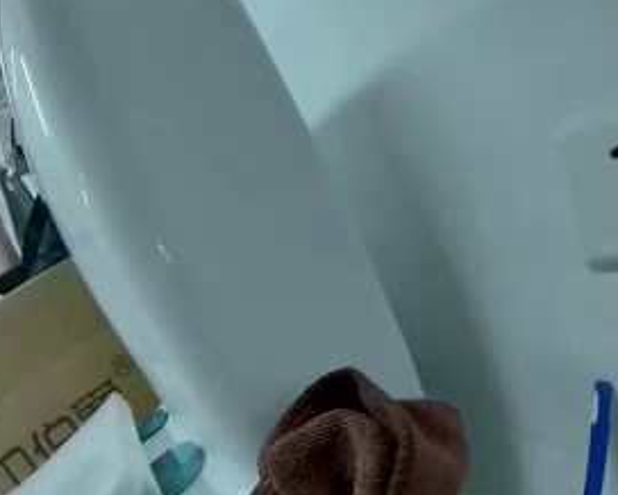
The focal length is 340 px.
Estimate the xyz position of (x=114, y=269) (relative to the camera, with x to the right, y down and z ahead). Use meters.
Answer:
(-0.083, 0.005, 0.142)

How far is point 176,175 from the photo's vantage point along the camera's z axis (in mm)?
153

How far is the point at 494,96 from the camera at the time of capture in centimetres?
20.0

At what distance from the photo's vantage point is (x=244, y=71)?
0.182 metres

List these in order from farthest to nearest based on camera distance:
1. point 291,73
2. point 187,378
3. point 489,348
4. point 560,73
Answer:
point 291,73
point 489,348
point 560,73
point 187,378

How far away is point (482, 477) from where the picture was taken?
299 millimetres

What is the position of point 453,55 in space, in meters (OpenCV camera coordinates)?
(0.087, -0.128, 0.211)

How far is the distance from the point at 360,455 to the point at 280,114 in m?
0.167

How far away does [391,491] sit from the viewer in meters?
0.071

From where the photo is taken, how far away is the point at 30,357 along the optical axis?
43.1 centimetres

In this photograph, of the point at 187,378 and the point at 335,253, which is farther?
the point at 335,253

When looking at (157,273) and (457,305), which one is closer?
(157,273)

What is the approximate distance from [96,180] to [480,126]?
214mm

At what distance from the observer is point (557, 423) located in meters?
0.215

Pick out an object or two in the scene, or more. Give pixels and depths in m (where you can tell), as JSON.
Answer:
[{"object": "brown cloth", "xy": [353, 477]}, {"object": "blue stick", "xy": [596, 457], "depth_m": 0.161}]

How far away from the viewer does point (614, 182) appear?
0.519ft

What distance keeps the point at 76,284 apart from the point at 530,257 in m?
0.585

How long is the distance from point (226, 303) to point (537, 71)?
0.210 metres
